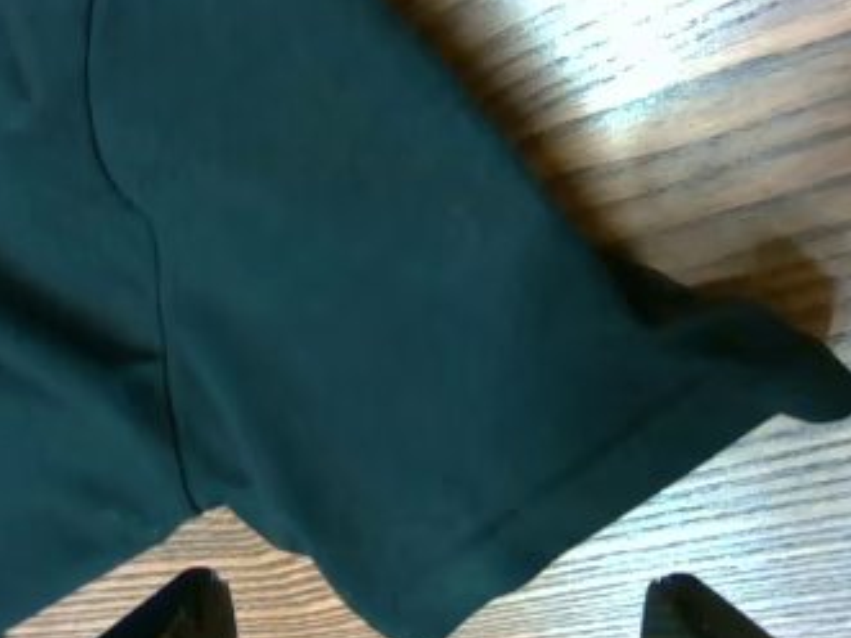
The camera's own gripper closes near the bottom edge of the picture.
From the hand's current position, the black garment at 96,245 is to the left.
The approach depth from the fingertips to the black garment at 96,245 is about 6 inches.
